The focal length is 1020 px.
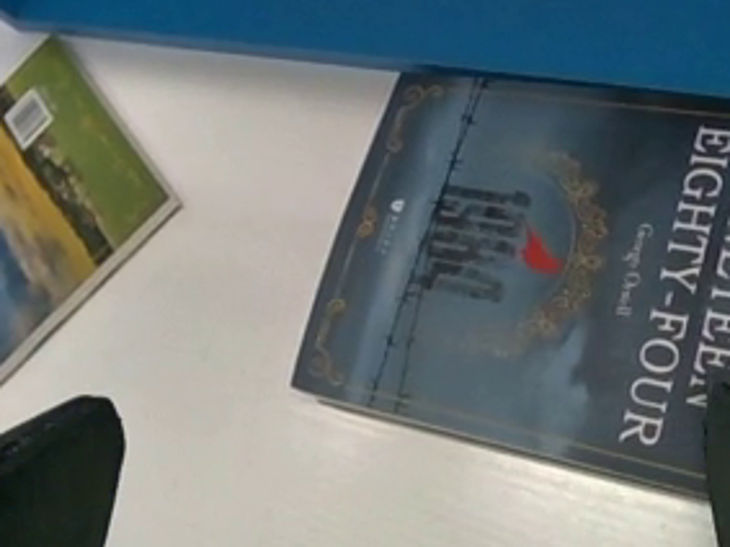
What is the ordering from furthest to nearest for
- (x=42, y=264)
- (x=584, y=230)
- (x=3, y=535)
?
(x=42, y=264) > (x=584, y=230) > (x=3, y=535)

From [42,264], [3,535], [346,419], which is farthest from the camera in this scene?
[42,264]

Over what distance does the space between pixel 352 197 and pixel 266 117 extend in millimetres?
87

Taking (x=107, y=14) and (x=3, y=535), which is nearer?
(x=3, y=535)

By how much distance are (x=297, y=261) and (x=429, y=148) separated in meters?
0.080

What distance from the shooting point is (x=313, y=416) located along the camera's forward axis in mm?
421

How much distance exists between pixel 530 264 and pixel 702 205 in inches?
2.59

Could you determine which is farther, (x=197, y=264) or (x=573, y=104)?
(x=197, y=264)

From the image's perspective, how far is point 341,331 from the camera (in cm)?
40.0

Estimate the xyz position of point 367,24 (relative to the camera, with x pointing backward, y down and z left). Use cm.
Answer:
(-46.1, -11.2, -0.2)

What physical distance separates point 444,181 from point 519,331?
0.072m

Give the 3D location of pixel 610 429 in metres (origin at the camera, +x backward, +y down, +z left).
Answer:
(-0.344, 0.053, -0.084)

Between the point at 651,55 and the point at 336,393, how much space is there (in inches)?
7.07

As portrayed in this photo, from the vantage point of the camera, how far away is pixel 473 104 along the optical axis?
1.362ft

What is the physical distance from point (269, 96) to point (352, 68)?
0.143 ft

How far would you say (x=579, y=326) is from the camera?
360 millimetres

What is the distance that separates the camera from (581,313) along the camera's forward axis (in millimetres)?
361

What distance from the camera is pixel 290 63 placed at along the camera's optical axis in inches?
19.19

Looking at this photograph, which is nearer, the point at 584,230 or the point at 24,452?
the point at 24,452

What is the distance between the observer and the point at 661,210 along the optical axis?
1.188 feet

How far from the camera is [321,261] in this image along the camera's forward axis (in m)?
0.443

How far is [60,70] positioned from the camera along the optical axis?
54.5cm

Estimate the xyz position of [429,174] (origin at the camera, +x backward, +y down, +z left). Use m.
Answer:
(-0.408, -0.040, -0.026)
